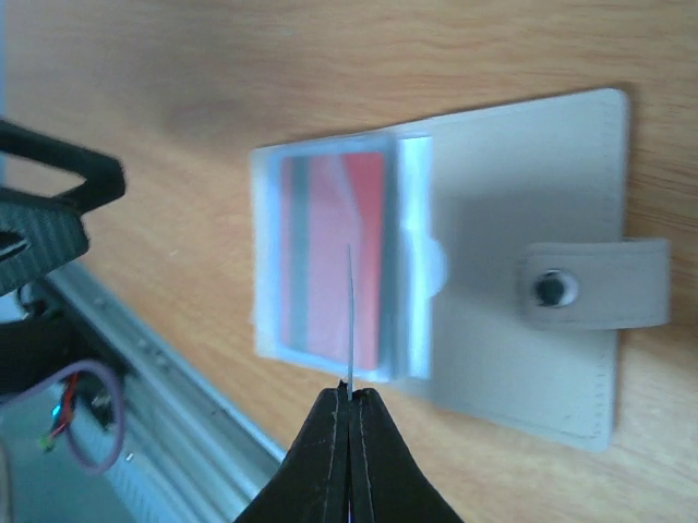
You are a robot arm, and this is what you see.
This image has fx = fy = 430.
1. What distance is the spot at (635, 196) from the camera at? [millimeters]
approx. 118 mm
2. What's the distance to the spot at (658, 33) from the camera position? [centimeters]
approx. 11.1 cm
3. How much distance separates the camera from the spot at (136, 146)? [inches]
approx. 11.6 in
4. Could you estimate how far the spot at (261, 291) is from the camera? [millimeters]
approx. 223 mm
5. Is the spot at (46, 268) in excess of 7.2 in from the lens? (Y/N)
N
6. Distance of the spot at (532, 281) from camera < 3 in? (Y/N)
N
